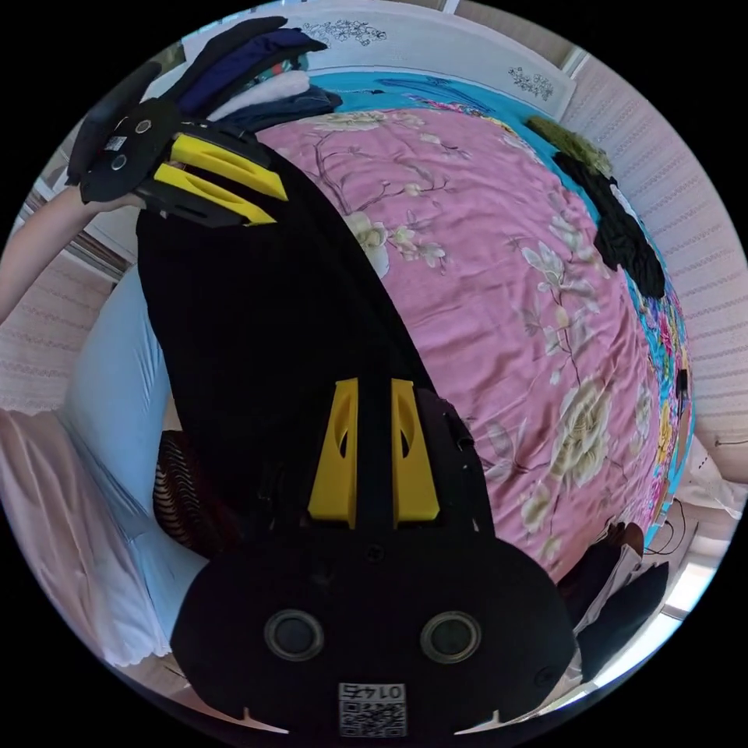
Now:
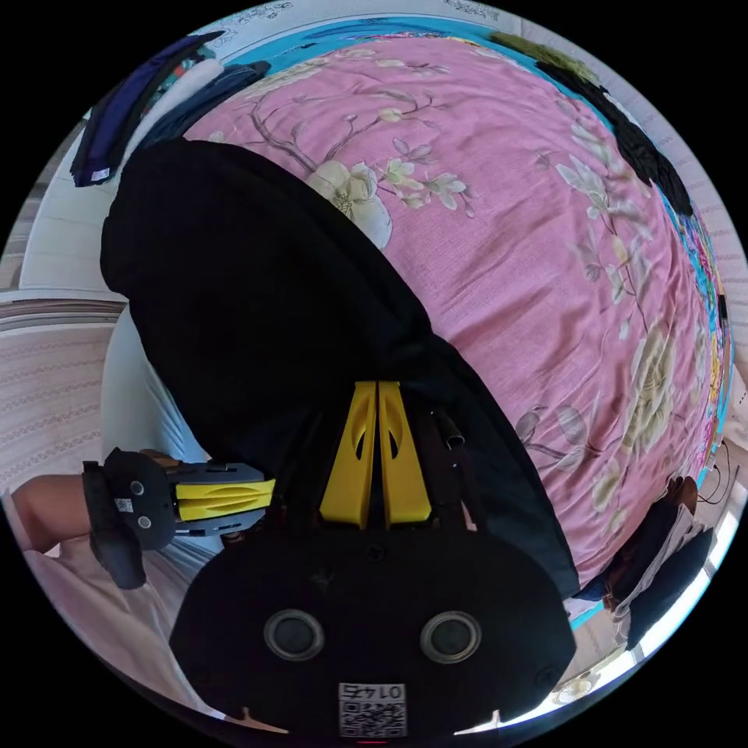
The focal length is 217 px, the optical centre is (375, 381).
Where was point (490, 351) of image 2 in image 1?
[438, 366]
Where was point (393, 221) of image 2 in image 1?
[390, 265]
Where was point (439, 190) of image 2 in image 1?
[426, 253]
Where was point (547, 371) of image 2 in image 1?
[479, 390]
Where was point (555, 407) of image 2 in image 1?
[485, 421]
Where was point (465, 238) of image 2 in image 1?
[436, 287]
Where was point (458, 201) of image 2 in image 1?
[437, 262]
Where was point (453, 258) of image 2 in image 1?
[424, 298]
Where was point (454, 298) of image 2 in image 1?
[419, 324]
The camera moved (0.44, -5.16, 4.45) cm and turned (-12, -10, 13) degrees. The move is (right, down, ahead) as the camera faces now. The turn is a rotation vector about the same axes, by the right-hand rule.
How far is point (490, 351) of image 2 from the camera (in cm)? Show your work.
Same point in image 1: (438, 366)
Lens distortion: too large to triangulate
Depth ~ 14.0 cm
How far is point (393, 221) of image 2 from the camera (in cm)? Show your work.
Same point in image 1: (390, 265)
Lens distortion: too large to triangulate
Depth ~ 12.5 cm
